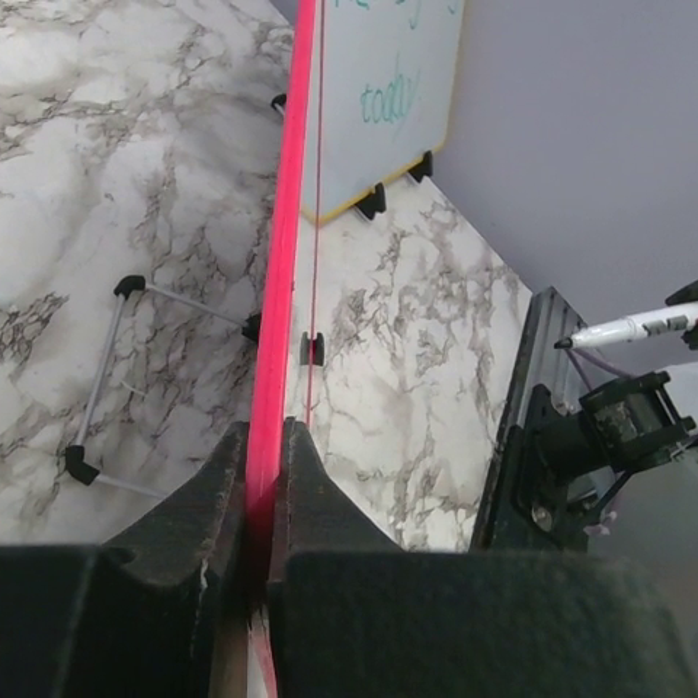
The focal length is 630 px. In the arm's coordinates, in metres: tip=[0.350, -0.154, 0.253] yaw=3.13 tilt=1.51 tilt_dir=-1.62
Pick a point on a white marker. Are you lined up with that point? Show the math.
White marker: pixel (675, 319)
Going straight down, the gripper lands at: (6, 631)
Offset right in the image: about 0.160 m
Offset up in the image: about 0.083 m
Image right, in the arm's axes = (cos(yaw), sin(yaw)) = (cos(3.13), sin(3.13)) = (-1.000, 0.012)
Image up, in the arm's axes = (-sin(yaw), cos(yaw)) = (-0.012, -1.000)
Move = offset right * image right + offset up * image up = 0.160 * (-1.000, 0.012) + 0.083 * (-0.012, -1.000) = (-0.161, -0.081) m
Goal = tip + move = (0.350, -0.154) + (-0.161, -0.081) = (0.189, -0.235) m
Distance to move = sqrt((-0.161)^2 + (-0.081)^2) = 0.180 m
Lined up (within 0.02 m)? 0.180 >= 0.02, so no
